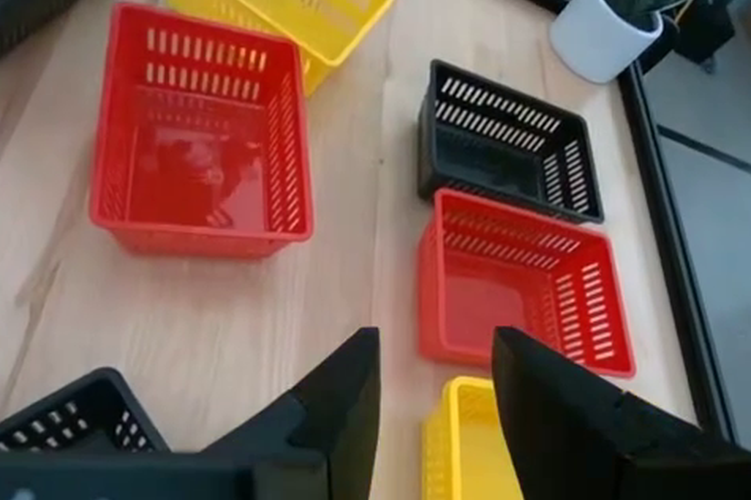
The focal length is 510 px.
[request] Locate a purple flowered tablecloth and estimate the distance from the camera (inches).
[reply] not in the image
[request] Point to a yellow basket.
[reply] (280, 3)
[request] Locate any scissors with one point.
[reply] no scissors in this image
